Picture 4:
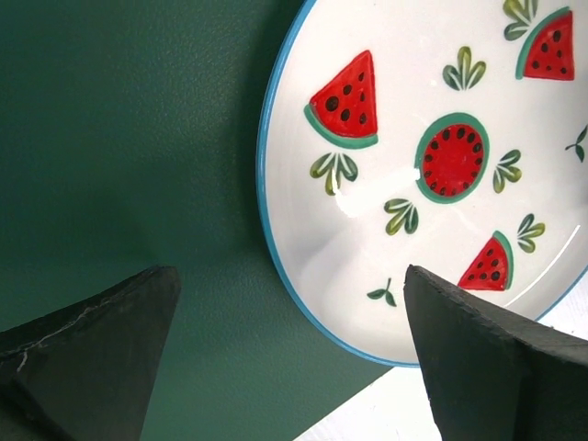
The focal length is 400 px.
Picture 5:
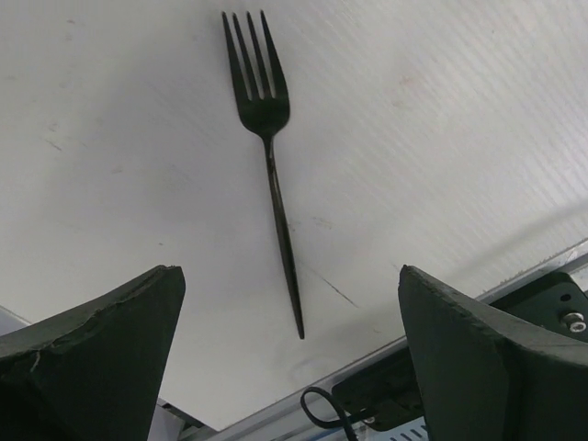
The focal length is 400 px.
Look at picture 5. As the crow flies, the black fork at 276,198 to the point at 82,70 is 120 mm.
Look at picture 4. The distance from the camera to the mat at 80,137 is 142 mm.
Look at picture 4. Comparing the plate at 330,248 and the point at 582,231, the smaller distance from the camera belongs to the plate at 330,248.
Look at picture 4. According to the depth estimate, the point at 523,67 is 183 mm from the camera.
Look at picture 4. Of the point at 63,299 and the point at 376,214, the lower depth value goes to the point at 63,299.
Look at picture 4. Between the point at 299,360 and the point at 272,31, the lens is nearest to the point at 272,31.
